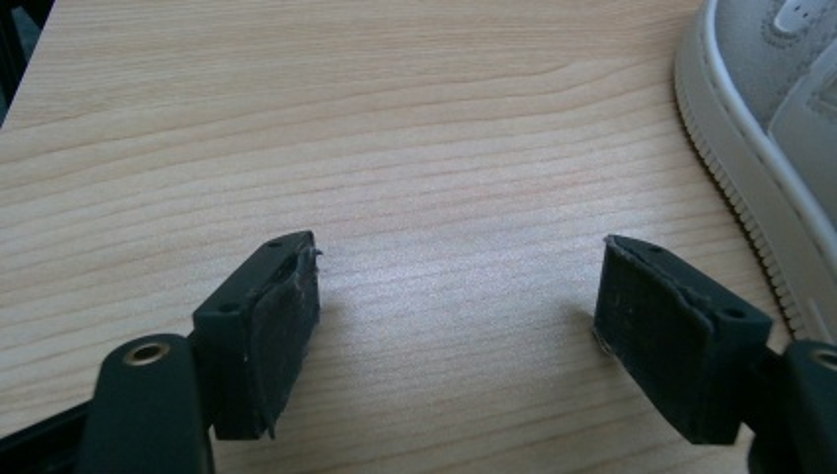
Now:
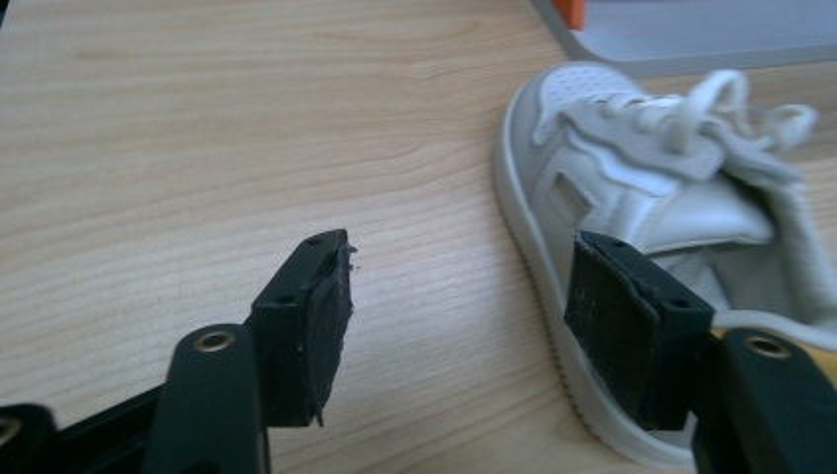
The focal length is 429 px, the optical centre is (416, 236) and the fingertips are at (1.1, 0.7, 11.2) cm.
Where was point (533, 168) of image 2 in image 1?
[779, 68]
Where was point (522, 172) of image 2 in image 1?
[745, 81]
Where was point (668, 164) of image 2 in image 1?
out of view
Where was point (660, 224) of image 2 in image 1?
out of view
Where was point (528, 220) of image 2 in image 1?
[761, 146]
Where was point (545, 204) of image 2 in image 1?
[813, 115]
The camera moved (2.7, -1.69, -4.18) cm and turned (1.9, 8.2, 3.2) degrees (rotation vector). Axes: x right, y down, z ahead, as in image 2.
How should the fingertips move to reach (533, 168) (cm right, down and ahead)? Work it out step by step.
In image 1: (779, 68)
Lens distortion: small
With the camera's turn undone = (779, 68) rotated by (-1.9, -8.2, -3.2) degrees = (673, 84)
Disparity in x = 673 − 533 = 140 px
Pixels from centre = 673 − 416 = 257 px
Depth = (focal length × move right − pixels from centre × move ahead) ÷ disparity = (429 × 2.7 − 257 × (-4.18)) ÷ 140 = (1158.3 − (-1074.26)) ÷ 140 = 2232.56 ÷ 140 = 15.9 cm
Right of the camera = (x − centre x) × depth ÷ focal length = (533 − 416) × 15.9 ÷ 429 = 4.3 cm
Down from the camera = (y − centre y) × depth ÷ focal length = (168 − 236) × 15.9 ÷ 429 = -2.5 cm
Offset = (right, down, depth) − fingertips = (4.3, -2.5, 15.9) − (1.1, 0.7, 11.2) = (3.2, -3.2, 4.7) cm
Between the fingers? no
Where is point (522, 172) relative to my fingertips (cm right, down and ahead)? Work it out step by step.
In image 1: (745, 81)
Lens distortion: small
With the camera's turn undone = (745, 81) rotated by (-1.9, -8.2, -3.2) degrees = (646, 95)
Disparity in x = 646 − 522 = 124 px
Pixels from centre = 646 − 416 = 230 px
Depth = (focal length × move right − pixels from centre × move ahead) ÷ disparity = (429 × 2.7 − 230 × (-4.18)) ÷ 124 = (1158.3 − (-961.4)) ÷ 124 = 2119.7 ÷ 124 = 17.1 cm
Right of the camera = (x − centre x) × depth ÷ focal length = (522 − 416) × 17.1 ÷ 429 = 4.2 cm
Down from the camera = (y − centre y) × depth ÷ focal length = (172 − 236) × 17.1 ÷ 429 = -2.6 cm
Offset = (right, down, depth) − fingertips = (4.2, -2.6, 17.1) − (1.1, 0.7, 11.2) = (3.1, -3.3, 5.9) cm
Between the fingers? no
